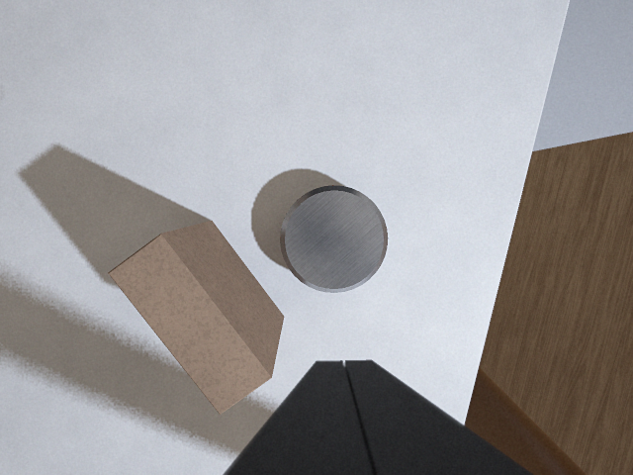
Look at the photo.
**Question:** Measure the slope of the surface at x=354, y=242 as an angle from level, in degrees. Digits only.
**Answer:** 0

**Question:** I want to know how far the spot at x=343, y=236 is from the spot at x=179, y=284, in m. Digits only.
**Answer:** 0.139

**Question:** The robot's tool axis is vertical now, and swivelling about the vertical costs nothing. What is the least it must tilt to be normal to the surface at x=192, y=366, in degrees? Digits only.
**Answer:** 0

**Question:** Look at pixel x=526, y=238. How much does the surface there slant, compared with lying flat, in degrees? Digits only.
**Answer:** 90

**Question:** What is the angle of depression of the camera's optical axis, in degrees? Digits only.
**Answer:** 84

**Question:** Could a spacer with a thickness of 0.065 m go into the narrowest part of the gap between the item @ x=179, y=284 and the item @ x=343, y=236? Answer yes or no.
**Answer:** no

